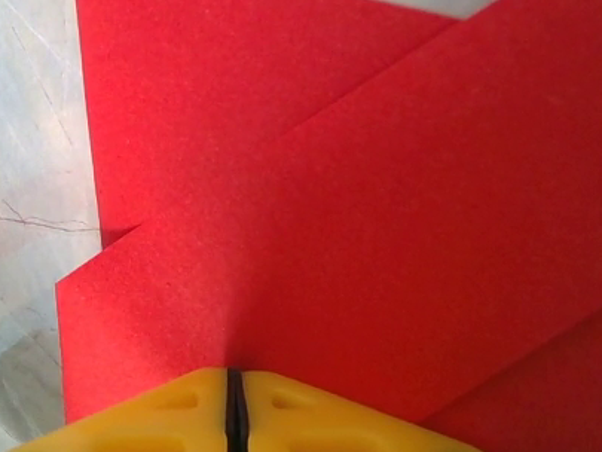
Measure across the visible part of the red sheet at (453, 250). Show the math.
Physical size ≈ 3.1 cm
Edge pixels: (356, 90), (519, 358)
Size in pixels = sqrt((519 - 356)^2 + (358 - 90)^2) = 314 px
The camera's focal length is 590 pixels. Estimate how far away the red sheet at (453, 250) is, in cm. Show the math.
Depth = focal length * physical size / size in pixels = 590 * 3.1 / 314 = 5.8 cm
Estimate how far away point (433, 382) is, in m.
0.065
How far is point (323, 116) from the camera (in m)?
0.061
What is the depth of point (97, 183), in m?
0.095
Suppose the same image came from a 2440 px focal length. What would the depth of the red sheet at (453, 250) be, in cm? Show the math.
Depth = focal length * physical size / size in pixels = 2440 * 3.1 / 314 = 24.1 cm
